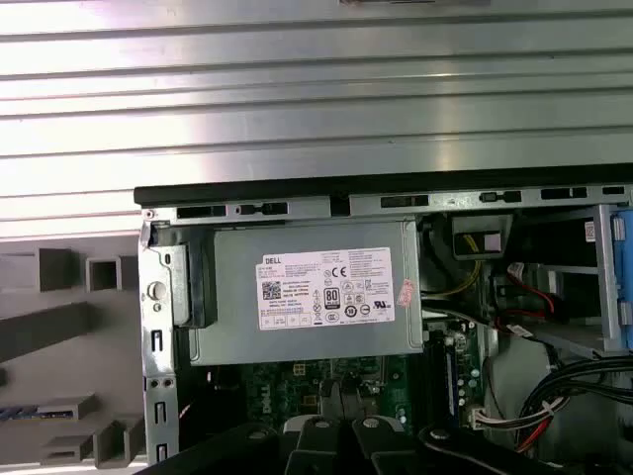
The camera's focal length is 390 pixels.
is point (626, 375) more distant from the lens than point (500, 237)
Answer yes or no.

yes

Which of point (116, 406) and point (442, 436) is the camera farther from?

That's point (116, 406).

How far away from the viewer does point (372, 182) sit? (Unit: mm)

I'd say 214 mm.

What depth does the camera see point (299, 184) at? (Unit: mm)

Maybe 213 mm.

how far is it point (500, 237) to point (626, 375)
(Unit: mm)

I get 201 mm.

